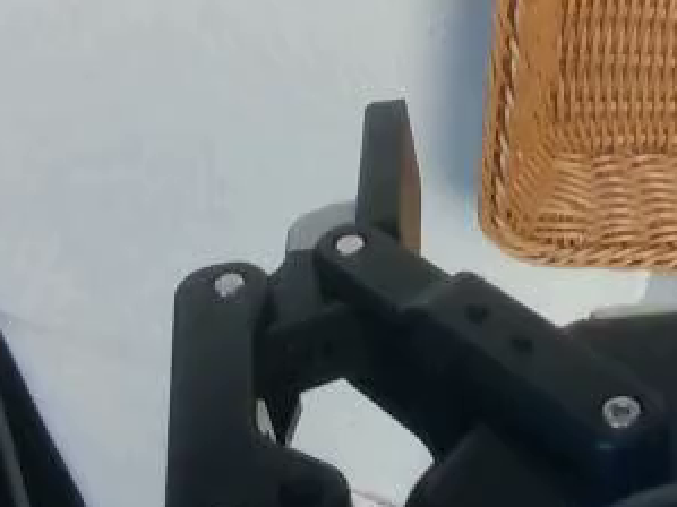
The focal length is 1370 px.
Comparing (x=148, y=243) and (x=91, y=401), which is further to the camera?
(x=91, y=401)

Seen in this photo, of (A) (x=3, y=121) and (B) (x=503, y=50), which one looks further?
(A) (x=3, y=121)

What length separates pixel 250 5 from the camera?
619 millimetres

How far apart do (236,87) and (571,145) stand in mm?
158

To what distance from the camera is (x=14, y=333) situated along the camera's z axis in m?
0.786

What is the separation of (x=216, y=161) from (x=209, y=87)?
0.150 feet

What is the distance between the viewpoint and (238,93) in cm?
65.4

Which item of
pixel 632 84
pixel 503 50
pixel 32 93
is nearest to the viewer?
pixel 503 50

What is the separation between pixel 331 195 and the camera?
69.4 cm

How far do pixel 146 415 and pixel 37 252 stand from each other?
141mm

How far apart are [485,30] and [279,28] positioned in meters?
0.092

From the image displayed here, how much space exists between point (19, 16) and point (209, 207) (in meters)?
0.132

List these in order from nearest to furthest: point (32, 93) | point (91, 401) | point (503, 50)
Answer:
point (503, 50), point (32, 93), point (91, 401)

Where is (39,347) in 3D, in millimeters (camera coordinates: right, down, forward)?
(-165, 53, 792)

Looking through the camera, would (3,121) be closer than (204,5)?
No

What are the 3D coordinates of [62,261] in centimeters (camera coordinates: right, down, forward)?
(-14.3, 0.4, 74.2)

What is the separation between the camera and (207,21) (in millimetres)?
626

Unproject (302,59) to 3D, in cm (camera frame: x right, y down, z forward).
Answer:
(-1.6, -8.8, 63.7)

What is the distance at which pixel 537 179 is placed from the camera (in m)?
0.629

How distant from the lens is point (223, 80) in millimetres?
649

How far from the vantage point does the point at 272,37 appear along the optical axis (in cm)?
62.9

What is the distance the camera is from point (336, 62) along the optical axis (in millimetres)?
636

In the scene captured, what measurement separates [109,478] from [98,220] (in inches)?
8.86
